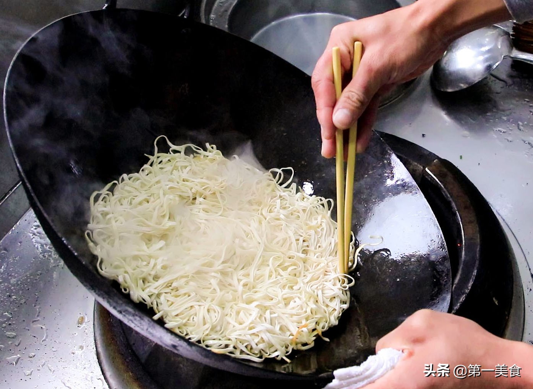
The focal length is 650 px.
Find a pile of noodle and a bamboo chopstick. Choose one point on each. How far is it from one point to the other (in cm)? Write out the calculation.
Pile of noodle: at (222, 251), depth ≈ 63.0 cm
Bamboo chopstick: at (350, 168), depth ≈ 59.6 cm
Offset in the image plane ≈ 14.3 cm
Depth offset = 63.0 − 59.6 = 3.4 cm
Straight-line distance = √(offset in the image plane² + depth offset²) = √(14.3² + 3.4²) = 14.7 cm
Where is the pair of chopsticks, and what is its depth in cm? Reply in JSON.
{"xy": [340, 165], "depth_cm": 60.0}
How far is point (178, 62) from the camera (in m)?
0.682
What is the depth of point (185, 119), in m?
0.711
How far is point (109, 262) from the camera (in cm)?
59.4
